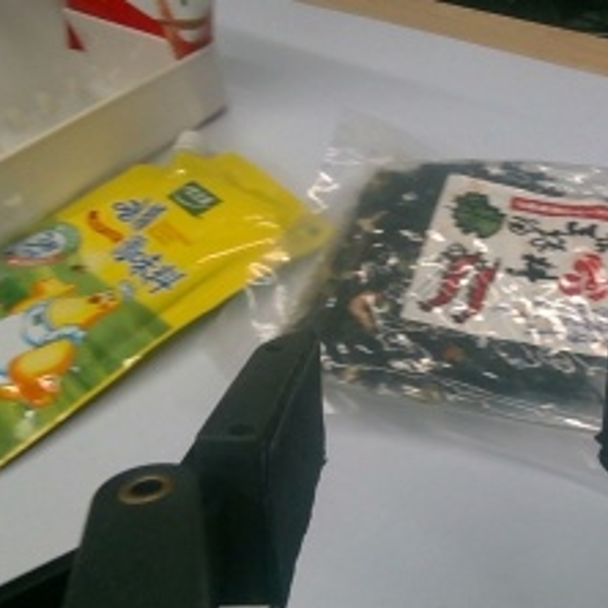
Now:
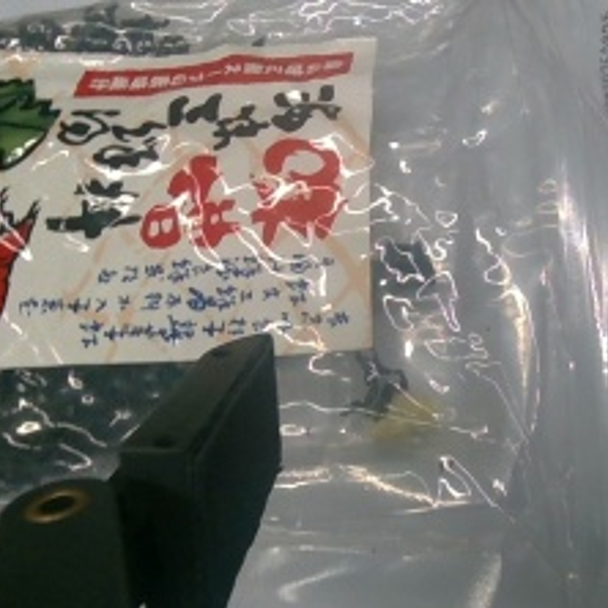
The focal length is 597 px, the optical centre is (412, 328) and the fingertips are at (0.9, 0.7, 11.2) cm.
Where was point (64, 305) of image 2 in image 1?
[515, 312]
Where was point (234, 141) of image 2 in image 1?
out of view
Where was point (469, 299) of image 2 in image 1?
out of view
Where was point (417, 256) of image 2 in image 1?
out of view
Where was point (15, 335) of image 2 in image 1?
[488, 321]
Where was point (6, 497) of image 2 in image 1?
[482, 399]
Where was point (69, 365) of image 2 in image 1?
[517, 342]
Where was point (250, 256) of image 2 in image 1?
out of view
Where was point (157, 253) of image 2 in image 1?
[567, 298]
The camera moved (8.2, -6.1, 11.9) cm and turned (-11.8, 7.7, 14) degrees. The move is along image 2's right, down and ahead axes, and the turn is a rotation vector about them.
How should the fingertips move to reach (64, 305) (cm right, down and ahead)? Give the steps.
In image 1: (515, 312)
Lens distortion: small
Without the rotation = (515, 312) rotated by (11.8, -7.7, -14) degrees = (414, 173)
Disparity in x = 414 - 64 = 350 px
Pixels from centre = 414 - 412 = 2 px
Depth = (focal length * move right - pixels from centre * move ahead) / disparity = (597 * 8.2 - 2 * 11.9) / 350 = (4895.4 - 23.8) / 350 = 4871.6 / 350 = 13.9 cm
Right of the camera = (x - centre x) * depth / focal length = (64 - 412) * 13.9 / 597 = -8.1 cm
Down from the camera = (y - centre y) * depth / focal length = (305 - 328) * 13.9 / 597 = -0.5 cm
Offset = (right, down, depth) - fingertips = (-8.1, -0.5, 13.9) - (0.9, 0.7, 11.2) = (-9.0, -1.2, 2.7) cm
Between the fingers? no
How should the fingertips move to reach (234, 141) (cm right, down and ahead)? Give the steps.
In image 1: out of view, so can't triangulate
Depth by eye ≈ 15.3 cm
Right of the camera = (x - centre x) * depth / focal length = (234 - 412) * 15.3 / 597 = -4.6 cm
Down from the camera = (y - centre y) * depth / focal length = (141 - 328) * 15.3 / 597 = -4.8 cm
Offset = (right, down, depth) - fingertips = (-4.6, -4.8, 15.3) - (0.9, 0.7, 11.2) = (-5.5, -5.5, 4.1) cm
Between the fingers? no
